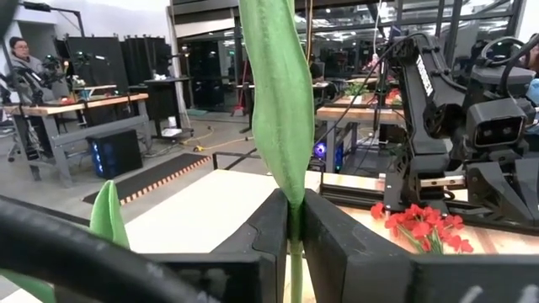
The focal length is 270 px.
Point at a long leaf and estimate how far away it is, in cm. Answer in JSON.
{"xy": [283, 117], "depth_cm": 9.1}
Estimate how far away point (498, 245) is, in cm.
49.2
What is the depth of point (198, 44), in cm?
517.5
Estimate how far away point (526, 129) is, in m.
0.306
